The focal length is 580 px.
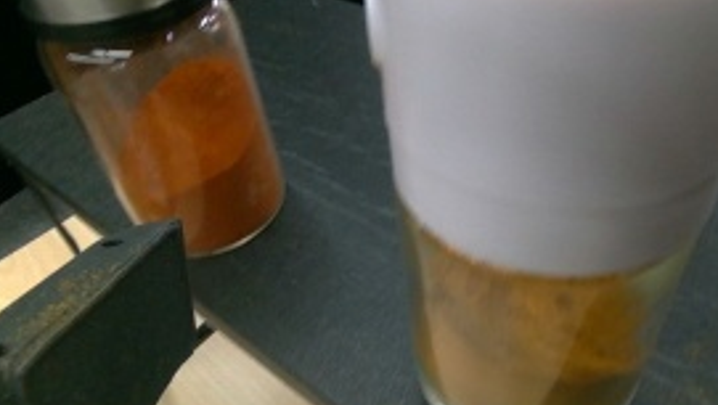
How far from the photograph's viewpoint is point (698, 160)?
83 millimetres

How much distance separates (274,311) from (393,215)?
0.058 metres

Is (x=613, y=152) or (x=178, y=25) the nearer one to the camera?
(x=613, y=152)

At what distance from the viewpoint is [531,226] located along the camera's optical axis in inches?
3.52

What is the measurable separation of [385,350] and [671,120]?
0.410ft

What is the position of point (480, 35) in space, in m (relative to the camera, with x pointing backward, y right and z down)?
(-0.073, 0.016, -0.021)

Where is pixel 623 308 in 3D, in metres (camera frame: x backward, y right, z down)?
(-0.103, 0.049, 0.020)

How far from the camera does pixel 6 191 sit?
132.7cm

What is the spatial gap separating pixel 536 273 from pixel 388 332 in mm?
96

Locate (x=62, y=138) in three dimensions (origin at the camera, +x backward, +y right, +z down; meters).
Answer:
(-0.296, -0.145, -0.031)

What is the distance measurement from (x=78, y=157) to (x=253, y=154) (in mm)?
119

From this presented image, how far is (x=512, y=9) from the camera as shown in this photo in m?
0.068

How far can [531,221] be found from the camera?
8.9 cm

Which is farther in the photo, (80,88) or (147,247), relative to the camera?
(80,88)

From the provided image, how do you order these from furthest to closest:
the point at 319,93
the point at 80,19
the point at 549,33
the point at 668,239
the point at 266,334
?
the point at 319,93 → the point at 266,334 → the point at 80,19 → the point at 668,239 → the point at 549,33

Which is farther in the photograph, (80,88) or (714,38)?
(80,88)

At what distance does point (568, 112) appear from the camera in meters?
0.075

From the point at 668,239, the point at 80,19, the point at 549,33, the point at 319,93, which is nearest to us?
the point at 549,33

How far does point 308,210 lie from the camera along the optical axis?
23.1cm

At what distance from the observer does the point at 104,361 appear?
0.073m

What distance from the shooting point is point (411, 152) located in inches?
3.84

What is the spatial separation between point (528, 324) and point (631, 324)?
22mm

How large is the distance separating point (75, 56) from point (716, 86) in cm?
16.6
